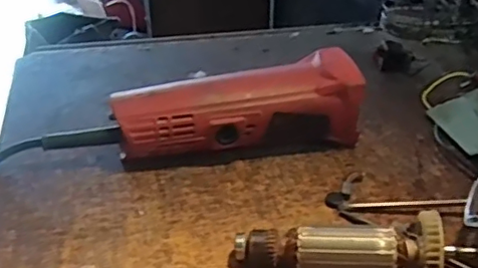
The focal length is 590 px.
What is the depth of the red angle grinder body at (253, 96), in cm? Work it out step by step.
Edges: (109, 106), (364, 91)
Actual size ~ 20.9 cm
Size in the image = sqrt((364 - 109)**2 + (106 - 91)**2) = 255 px
Depth = focal length * actual size / size in the image = 590 * 20.9 / 255 = 48.4 cm
